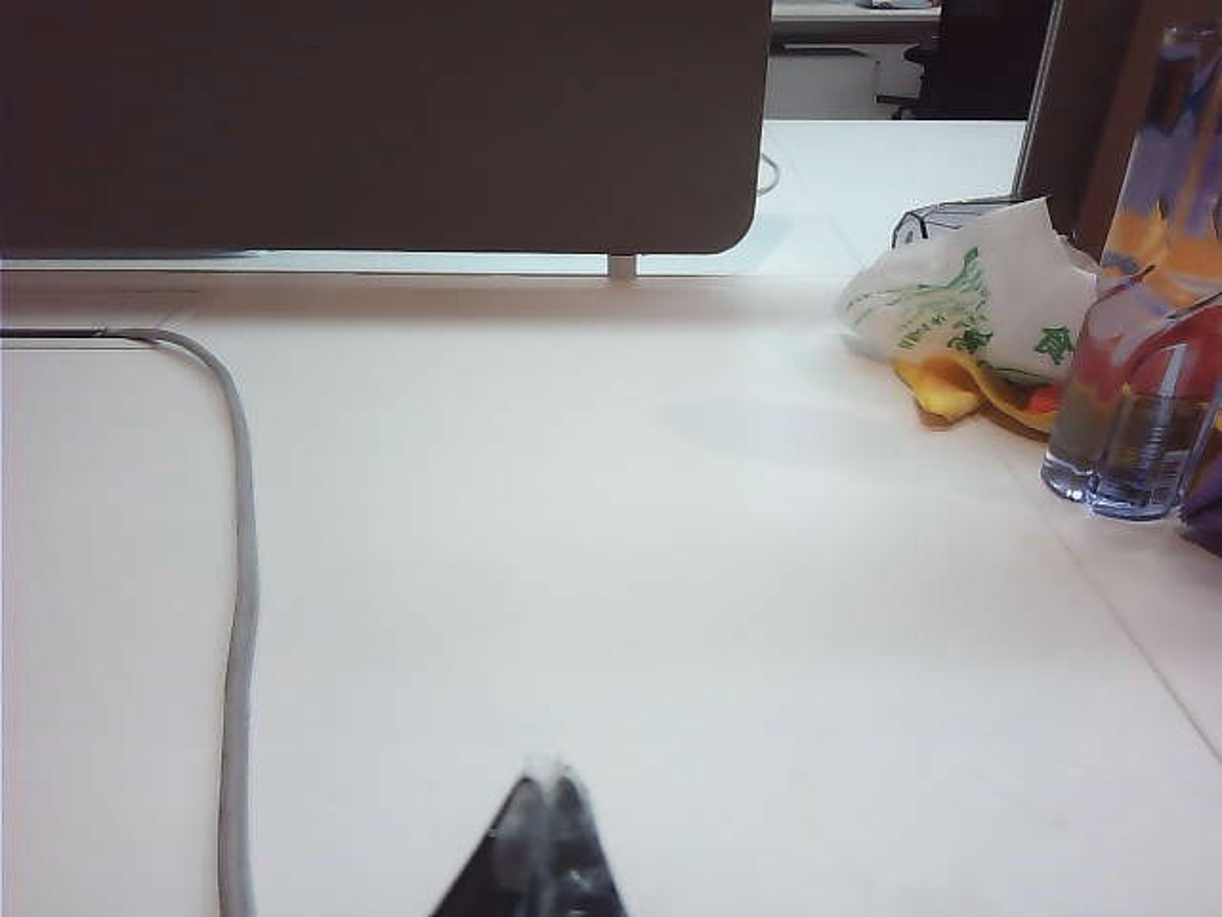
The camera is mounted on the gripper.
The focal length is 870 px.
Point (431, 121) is twelve centimetres above the table.
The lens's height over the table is twenty-three centimetres.
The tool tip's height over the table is fifteen centimetres.
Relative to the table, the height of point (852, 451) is zero centimetres.
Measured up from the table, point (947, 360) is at two centimetres.
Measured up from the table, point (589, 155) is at ten centimetres.
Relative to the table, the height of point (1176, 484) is two centimetres.
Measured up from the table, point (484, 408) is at zero centimetres.
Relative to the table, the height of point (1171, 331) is nine centimetres.
